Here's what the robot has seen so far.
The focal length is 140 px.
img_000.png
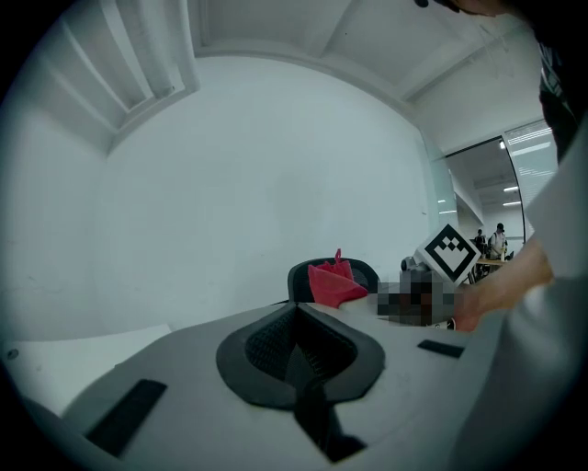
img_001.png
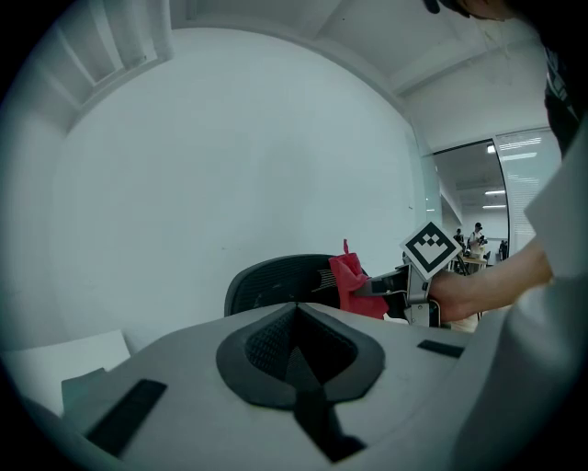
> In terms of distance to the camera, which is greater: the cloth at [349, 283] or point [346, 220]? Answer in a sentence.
That's point [346, 220].
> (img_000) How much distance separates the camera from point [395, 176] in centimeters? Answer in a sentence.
It's roughly 87.7 centimeters from the lens.
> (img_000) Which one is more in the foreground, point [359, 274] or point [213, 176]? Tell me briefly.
Going with point [359, 274].
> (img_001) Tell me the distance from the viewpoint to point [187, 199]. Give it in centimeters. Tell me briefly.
Estimated at 39.0 centimeters.
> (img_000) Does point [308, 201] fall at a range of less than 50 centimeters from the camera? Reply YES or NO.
NO
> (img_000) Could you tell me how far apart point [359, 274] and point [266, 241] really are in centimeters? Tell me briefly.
Somewhere around 39.2 centimeters.
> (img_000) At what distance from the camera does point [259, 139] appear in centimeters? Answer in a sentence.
It's about 60.5 centimeters away.
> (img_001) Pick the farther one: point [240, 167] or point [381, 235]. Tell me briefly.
point [381, 235]
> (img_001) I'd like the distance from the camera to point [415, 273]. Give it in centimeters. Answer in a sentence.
The depth is 15.4 centimeters.
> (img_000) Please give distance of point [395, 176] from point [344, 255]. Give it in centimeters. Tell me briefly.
Best guess: 77.3 centimeters.
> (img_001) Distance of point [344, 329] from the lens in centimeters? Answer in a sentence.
Its depth is about 6.6 centimeters.
